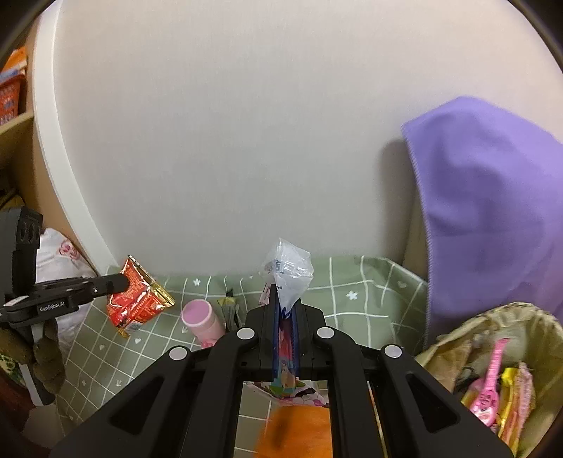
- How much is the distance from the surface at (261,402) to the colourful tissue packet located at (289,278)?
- about 21.6 cm
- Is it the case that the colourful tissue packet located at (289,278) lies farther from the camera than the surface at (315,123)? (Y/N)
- N
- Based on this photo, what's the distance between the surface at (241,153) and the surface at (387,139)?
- about 17.8 cm
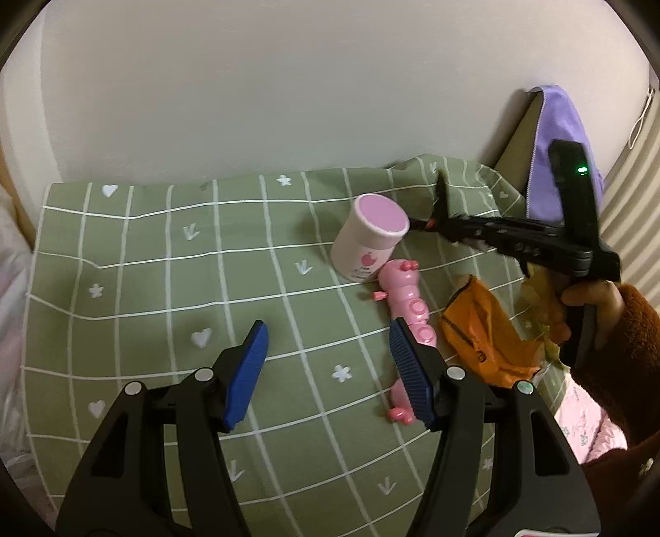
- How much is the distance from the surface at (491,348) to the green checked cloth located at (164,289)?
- about 29.6 cm
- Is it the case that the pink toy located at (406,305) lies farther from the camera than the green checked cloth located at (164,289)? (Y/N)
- Y
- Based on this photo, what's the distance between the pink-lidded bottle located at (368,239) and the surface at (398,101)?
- about 16.1 cm
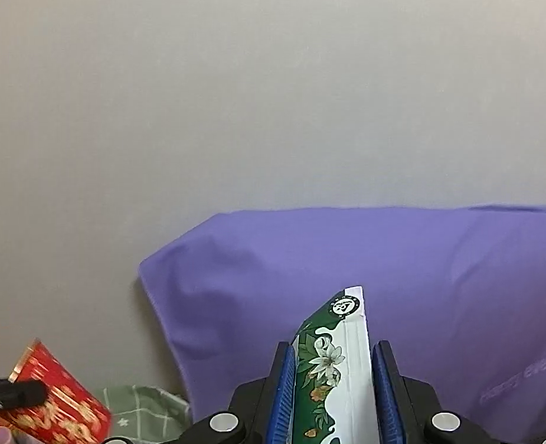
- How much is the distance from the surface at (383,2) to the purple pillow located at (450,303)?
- about 44.4 cm
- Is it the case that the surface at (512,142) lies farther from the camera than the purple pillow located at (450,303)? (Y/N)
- Y
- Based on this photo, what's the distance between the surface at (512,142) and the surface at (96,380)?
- about 81.3 cm
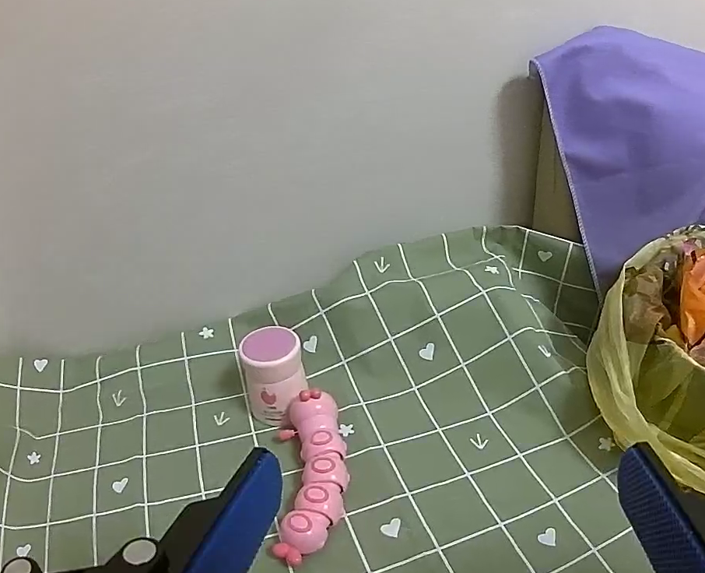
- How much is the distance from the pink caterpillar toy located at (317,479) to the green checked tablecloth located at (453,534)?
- about 9.6 cm
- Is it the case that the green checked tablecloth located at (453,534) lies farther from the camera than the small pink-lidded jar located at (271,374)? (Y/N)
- N
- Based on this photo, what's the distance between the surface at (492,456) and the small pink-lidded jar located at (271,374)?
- about 17.4 cm
